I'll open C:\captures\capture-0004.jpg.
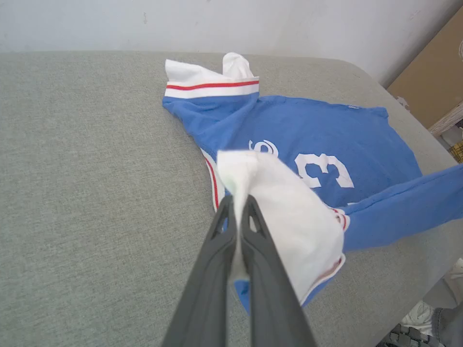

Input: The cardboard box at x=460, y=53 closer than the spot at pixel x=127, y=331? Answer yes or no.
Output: No
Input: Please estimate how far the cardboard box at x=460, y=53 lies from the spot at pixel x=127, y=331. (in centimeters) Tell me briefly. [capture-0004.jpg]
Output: Around 118.8 cm.
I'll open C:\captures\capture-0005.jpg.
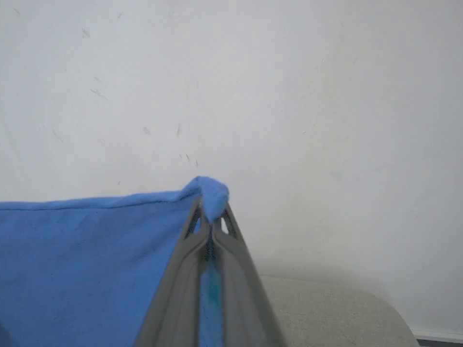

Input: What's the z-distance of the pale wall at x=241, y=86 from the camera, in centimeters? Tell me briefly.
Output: Close to 38.1 cm.
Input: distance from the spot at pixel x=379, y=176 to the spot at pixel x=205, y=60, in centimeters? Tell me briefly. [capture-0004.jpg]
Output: Roughly 33.9 cm.
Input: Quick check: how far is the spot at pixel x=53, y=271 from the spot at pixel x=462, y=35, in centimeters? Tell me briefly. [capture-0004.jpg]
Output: roughly 122.2 cm
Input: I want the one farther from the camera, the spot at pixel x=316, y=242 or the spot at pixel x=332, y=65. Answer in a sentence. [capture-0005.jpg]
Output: The spot at pixel x=316, y=242 is the more distant one.
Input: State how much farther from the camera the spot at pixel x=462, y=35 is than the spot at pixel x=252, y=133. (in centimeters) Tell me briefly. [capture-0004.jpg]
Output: 42.8 cm farther.
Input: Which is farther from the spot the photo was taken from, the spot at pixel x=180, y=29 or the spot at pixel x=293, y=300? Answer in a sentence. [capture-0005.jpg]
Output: The farther one is the spot at pixel x=293, y=300.
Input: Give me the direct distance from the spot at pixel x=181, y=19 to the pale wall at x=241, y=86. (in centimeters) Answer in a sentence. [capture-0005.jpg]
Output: It's about 13.1 cm.
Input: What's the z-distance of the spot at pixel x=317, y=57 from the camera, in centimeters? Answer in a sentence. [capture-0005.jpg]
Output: That's 35.3 cm.
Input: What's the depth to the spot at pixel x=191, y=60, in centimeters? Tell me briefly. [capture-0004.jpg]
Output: Depth: 40.2 cm.
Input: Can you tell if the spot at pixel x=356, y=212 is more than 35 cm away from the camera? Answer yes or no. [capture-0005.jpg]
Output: Yes
